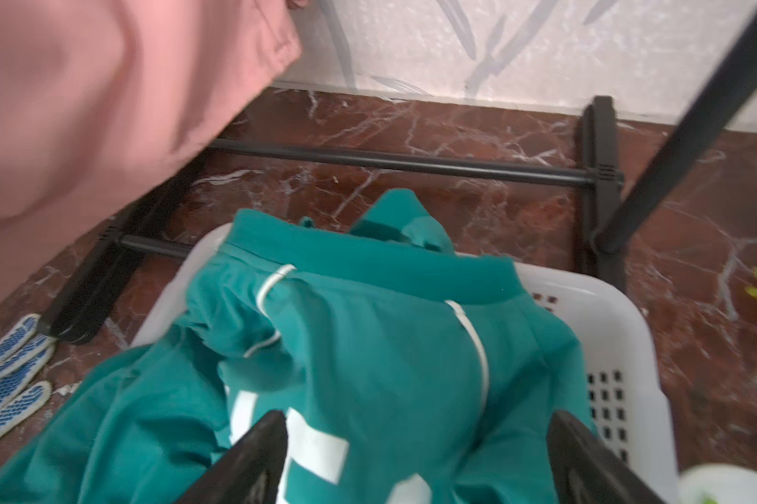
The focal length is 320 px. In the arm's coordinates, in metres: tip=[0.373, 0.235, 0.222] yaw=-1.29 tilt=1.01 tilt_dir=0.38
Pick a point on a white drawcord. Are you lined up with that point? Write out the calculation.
White drawcord: at (457, 309)
Going straight down, the gripper lands at: (436, 432)
Gap right in the image ~ 0.013 m
Gap up in the image ~ 0.058 m
Image right, in the arm's axes = (cos(yaw), sin(yaw)) = (cos(-1.29), sin(-1.29)) = (0.277, -0.961)
Image up, in the arm's axes = (-sin(yaw), cos(yaw)) = (0.961, 0.277)
Move = gap right * image right + gap up * image up = 0.013 * (0.277, -0.961) + 0.058 * (0.961, 0.277) = (0.059, 0.004) m
New position = tip + move = (0.373, 0.235) + (0.059, 0.004) = (0.432, 0.239) m
Length of the move = sqrt(0.059**2 + 0.004**2) = 0.059 m
Lined up (within 0.02 m)? 0.059 >= 0.02, so no
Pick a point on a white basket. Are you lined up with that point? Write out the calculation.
White basket: at (629, 403)
Going straight down, the gripper lands at: (436, 432)
Gap right in the image ~ 0.109 m
Gap up in the image ~ 0.016 m
Image right, in the arm's axes = (cos(yaw), sin(yaw)) = (cos(-1.29), sin(-1.29)) = (0.277, -0.961)
Image up, in the arm's axes = (-sin(yaw), cos(yaw)) = (0.961, 0.277)
Move = gap right * image right + gap up * image up = 0.109 * (0.277, -0.961) + 0.016 * (0.961, 0.277) = (0.046, -0.100) m
New position = tip + move = (0.373, 0.235) + (0.046, -0.100) = (0.419, 0.135) m
Length of the move = sqrt(0.046**2 + (-0.100)**2) = 0.110 m
Lined up (within 0.02 m)? 0.110 >= 0.02, so no
